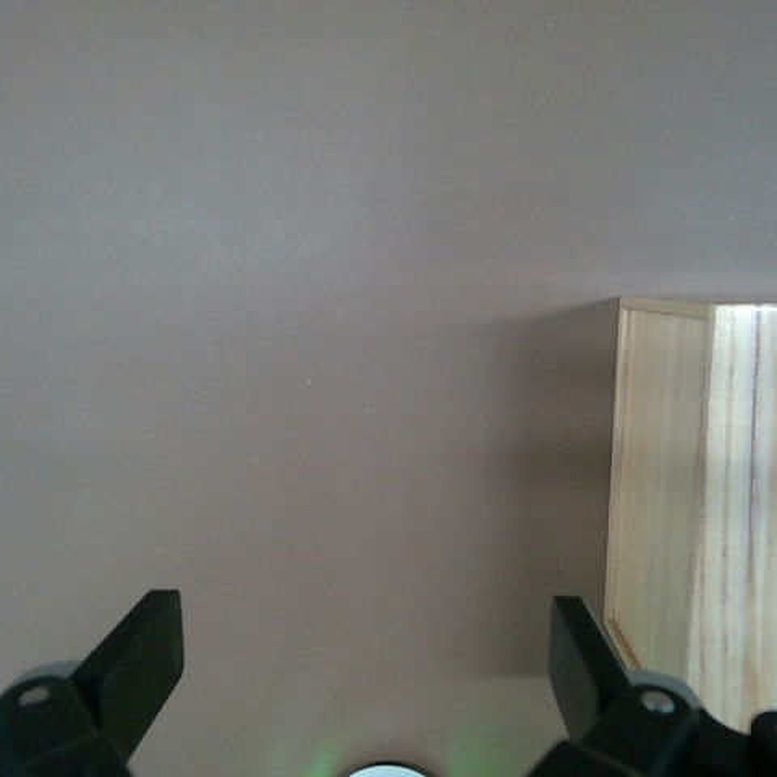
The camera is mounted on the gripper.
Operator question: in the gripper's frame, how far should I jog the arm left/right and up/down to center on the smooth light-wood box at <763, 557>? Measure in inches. It's 10.1 in to the right and 2.9 in down in the gripper's frame.
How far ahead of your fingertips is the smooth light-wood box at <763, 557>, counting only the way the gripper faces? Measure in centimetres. 26.0 cm forward.
